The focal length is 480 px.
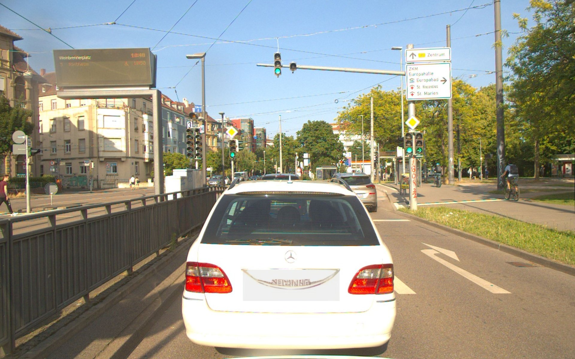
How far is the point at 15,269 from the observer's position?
140 inches

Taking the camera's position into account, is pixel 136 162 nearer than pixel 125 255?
No

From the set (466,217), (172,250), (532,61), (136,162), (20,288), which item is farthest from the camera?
(136,162)

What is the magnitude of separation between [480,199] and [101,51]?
20.4 meters

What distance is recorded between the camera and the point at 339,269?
3467 millimetres

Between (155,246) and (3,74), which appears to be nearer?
(155,246)

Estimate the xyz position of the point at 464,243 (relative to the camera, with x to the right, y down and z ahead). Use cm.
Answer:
(400, 148, 1125)

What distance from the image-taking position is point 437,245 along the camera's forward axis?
35.6ft

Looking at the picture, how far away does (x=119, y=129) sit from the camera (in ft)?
243

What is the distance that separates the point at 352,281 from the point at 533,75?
21488mm

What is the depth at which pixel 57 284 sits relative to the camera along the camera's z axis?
4210mm

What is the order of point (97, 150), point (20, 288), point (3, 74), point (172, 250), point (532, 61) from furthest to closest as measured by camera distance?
point (97, 150) → point (3, 74) → point (532, 61) → point (172, 250) → point (20, 288)

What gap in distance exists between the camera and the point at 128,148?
7562cm

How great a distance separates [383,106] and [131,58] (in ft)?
207

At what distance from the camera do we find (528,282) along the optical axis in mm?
7146

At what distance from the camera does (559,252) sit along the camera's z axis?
29.5 feet

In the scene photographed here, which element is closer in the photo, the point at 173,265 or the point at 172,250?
the point at 173,265

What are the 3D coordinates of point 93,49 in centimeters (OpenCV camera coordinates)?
(-337, -206, 823)

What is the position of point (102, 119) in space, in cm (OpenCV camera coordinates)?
(-2865, -816, 7295)

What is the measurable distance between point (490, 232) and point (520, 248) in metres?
2.24

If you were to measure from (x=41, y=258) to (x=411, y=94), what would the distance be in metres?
16.9

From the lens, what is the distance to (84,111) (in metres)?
73.9

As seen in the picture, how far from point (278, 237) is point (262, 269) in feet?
0.80
